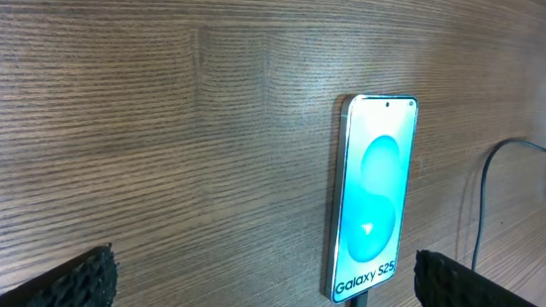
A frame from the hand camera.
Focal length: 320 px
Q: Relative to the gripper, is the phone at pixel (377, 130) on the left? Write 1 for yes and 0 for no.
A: 0
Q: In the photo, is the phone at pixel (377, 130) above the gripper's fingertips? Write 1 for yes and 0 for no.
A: 1
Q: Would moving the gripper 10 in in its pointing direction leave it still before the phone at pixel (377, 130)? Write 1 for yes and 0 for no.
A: 0
